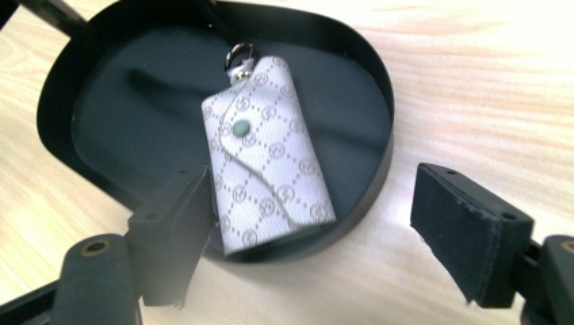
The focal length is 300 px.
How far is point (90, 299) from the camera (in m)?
0.049
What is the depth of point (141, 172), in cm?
21.8
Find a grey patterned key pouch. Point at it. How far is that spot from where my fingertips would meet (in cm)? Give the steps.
Where the fingertips would meet: pixel (309, 179), depth ≈ 11.2 cm
Grey patterned key pouch: pixel (274, 201), depth ≈ 14.9 cm
Ahead = object depth − fingertip depth = 14.9 − 11.2 = 3.7 cm
Right of the fingertips ≈ -1.5 cm
Down from the fingertips ≈ 1.3 cm
Straight-line distance = √(ahead² + right² + down²) = √(3.7² + (-1.5)² + 1.3²) = 4.2 cm
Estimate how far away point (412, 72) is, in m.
0.173
